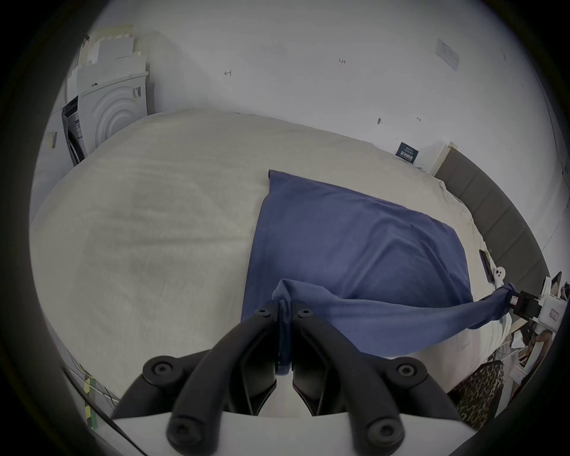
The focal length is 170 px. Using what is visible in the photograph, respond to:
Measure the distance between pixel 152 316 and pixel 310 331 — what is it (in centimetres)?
20.2

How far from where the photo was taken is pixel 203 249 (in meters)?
0.23

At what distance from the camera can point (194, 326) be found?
6.19 inches

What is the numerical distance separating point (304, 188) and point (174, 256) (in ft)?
0.91

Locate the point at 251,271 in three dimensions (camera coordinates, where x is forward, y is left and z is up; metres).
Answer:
(0.220, 0.045, -0.058)

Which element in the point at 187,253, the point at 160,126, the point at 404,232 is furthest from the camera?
the point at 160,126

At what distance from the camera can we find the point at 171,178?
31.0 centimetres

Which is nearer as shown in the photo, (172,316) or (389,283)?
(172,316)

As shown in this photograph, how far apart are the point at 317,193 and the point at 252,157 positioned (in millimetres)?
203

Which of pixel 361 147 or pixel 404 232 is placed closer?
pixel 404 232

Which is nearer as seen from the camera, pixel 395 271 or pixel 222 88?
pixel 395 271

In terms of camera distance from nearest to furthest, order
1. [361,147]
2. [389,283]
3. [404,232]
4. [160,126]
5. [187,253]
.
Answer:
[187,253]
[389,283]
[404,232]
[160,126]
[361,147]

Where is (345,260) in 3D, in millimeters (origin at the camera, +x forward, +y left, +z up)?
(263, -98, -52)

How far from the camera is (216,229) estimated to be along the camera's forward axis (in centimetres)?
25.3

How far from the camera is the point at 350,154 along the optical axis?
2.019ft

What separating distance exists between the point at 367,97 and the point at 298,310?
1149 millimetres

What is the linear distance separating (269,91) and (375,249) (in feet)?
3.33

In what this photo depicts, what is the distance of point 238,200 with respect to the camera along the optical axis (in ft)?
1.00

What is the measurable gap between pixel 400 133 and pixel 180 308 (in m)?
1.34

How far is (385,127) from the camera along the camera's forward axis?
833 mm

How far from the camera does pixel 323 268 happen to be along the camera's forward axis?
0.25 m

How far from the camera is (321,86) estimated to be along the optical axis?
72.8 cm

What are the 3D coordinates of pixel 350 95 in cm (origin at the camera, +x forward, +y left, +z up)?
(73.7, -38.0, 78.2)
